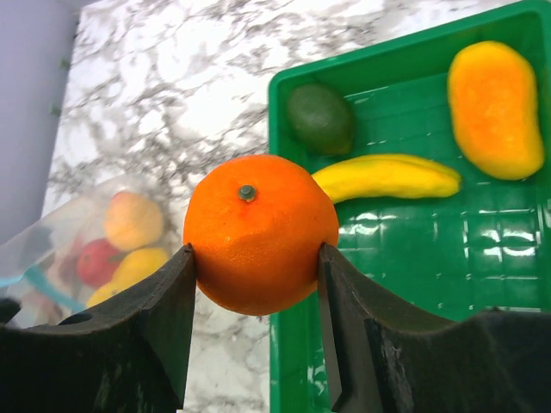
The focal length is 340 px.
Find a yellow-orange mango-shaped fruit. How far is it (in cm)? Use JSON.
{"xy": [492, 94], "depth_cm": 26.4}
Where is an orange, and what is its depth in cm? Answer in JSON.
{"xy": [259, 221], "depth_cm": 13.0}
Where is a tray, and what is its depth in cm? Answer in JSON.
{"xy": [461, 254], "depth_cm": 30.6}
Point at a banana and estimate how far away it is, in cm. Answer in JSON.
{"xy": [399, 175], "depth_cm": 28.1}
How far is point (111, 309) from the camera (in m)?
0.080
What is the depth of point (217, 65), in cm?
48.1
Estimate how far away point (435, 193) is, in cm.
28.0
